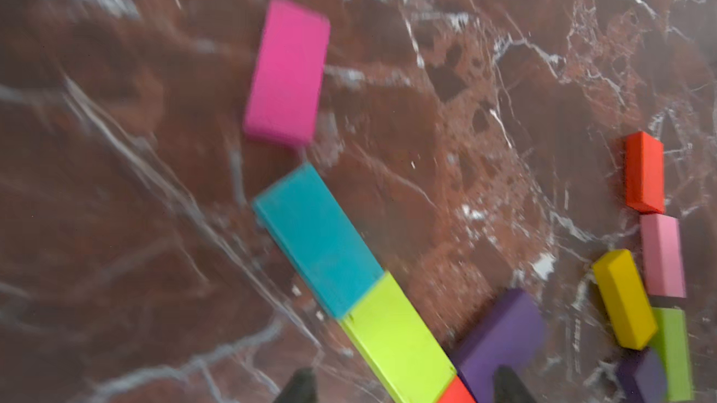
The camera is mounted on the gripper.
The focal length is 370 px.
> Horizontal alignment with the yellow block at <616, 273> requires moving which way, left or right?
Right, I think.
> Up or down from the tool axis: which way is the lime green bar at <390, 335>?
Move down.
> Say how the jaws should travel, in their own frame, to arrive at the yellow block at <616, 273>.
It's 14.9 cm right, 8.4 cm down and 13.9 cm forward in the gripper's frame.
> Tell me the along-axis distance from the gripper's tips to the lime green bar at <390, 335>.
Approximately 5.8 cm.
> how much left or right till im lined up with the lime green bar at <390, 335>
Roughly 0.6 cm left.
